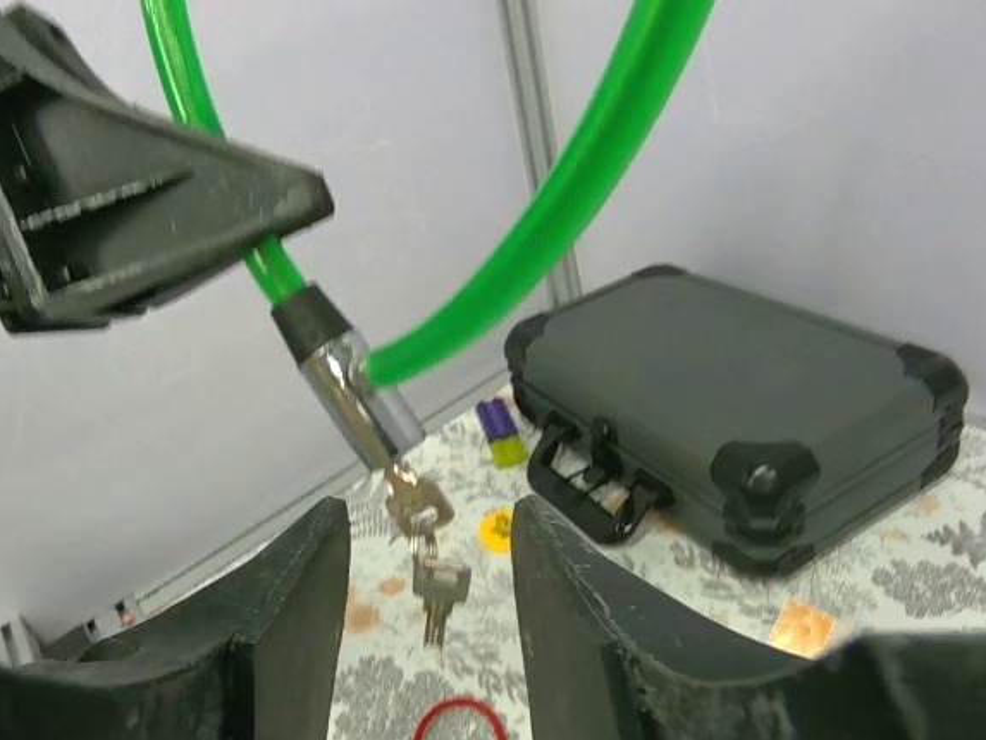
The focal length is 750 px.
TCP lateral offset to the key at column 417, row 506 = 0.4 cm left
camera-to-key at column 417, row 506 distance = 22.3 cm
